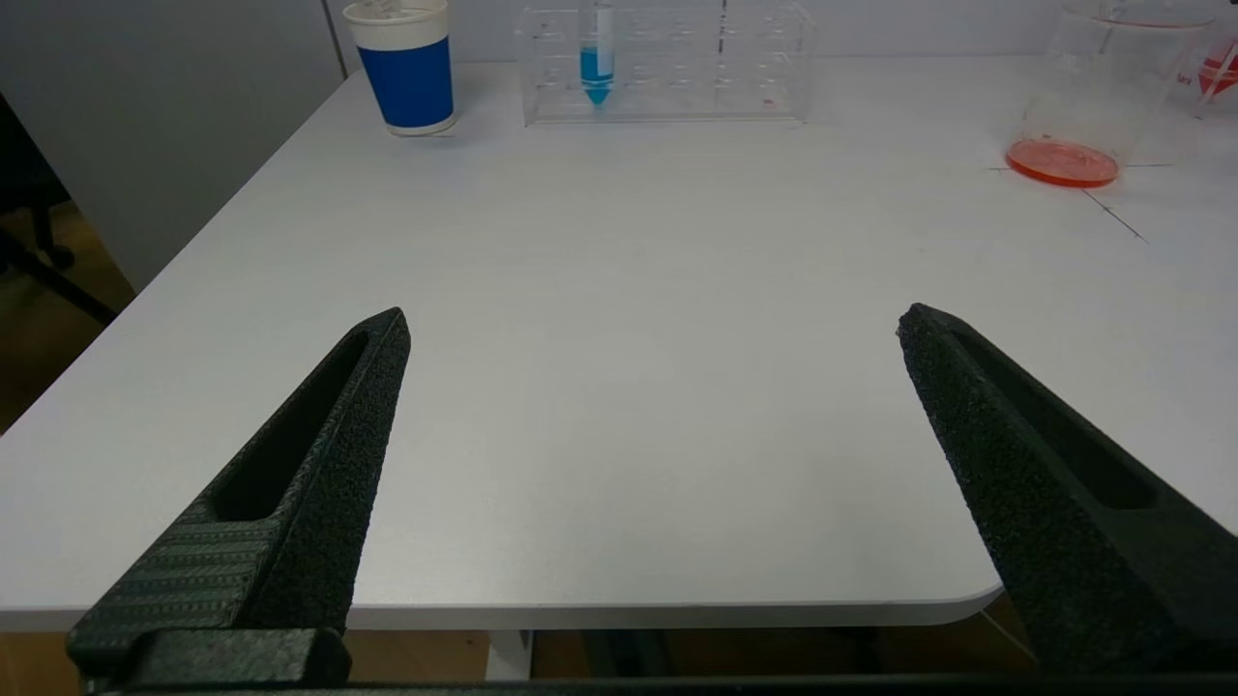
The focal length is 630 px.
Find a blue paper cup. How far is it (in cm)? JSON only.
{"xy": [401, 42], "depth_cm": 46.8}
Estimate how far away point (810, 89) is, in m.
0.580
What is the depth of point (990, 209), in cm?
41.1
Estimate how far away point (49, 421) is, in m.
0.290
